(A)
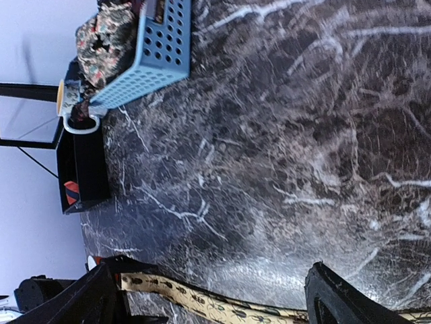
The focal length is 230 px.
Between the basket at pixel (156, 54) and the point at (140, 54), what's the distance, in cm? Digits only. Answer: 3.2
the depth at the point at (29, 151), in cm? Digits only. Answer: 67.7
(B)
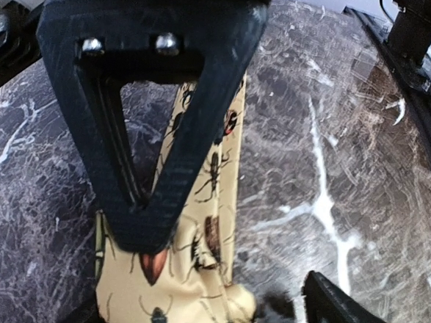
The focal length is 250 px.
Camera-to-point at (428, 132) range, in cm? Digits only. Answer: 18.9
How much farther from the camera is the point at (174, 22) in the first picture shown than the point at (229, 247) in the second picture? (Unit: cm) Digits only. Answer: 14.3
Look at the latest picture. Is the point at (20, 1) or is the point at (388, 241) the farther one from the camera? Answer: point at (388, 241)
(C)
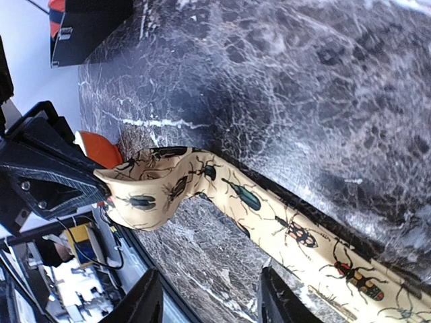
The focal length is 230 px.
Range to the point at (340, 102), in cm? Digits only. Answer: 8.5
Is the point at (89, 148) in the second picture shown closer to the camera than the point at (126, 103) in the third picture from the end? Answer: Yes
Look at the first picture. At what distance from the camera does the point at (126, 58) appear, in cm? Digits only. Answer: 25.1
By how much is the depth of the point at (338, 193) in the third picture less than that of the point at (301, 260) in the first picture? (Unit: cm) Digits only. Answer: 9.4
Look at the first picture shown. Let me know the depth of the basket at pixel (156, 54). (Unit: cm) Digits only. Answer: 24.9
